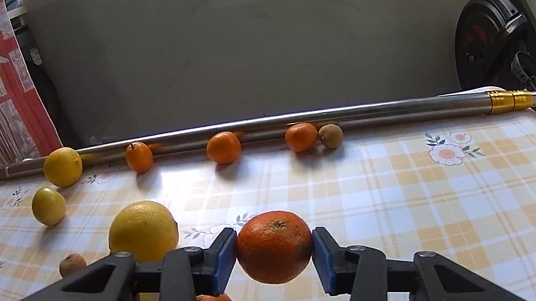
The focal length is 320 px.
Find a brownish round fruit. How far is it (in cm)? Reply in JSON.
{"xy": [275, 241], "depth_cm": 11.4}
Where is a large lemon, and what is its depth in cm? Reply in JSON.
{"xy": [142, 229], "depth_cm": 22.2}
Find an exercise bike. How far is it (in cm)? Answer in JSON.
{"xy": [500, 43], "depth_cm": 74.1}
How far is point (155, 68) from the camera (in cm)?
132.2
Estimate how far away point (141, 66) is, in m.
1.316
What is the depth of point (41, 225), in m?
0.319
